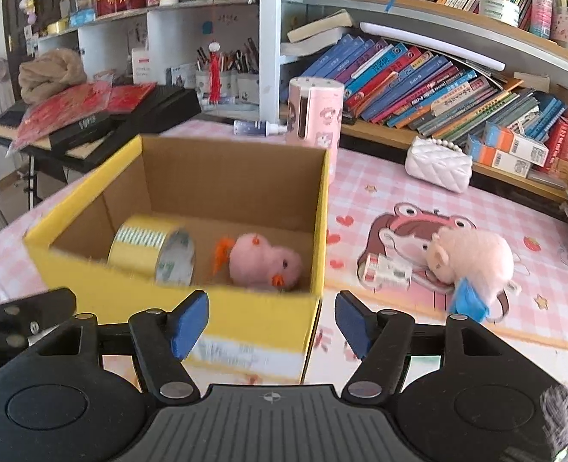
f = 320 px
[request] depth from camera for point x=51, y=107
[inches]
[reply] 28.7 inches
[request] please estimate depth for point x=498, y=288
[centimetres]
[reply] 28.9 centimetres
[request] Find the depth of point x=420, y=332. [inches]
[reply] 3.4 inches
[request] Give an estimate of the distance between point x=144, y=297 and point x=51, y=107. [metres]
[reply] 0.907 metres
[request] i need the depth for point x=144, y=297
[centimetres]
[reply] 20.0 centimetres
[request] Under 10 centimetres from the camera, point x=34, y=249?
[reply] nope
